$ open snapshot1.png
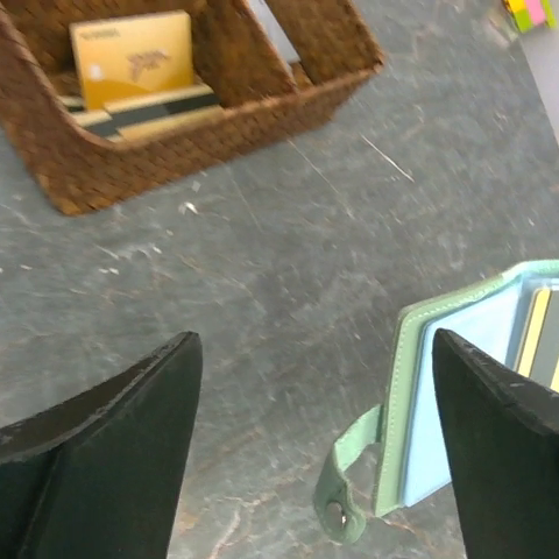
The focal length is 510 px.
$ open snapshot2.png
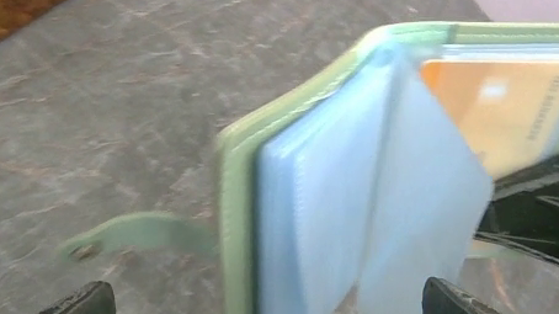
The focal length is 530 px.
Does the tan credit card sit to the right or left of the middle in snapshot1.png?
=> left
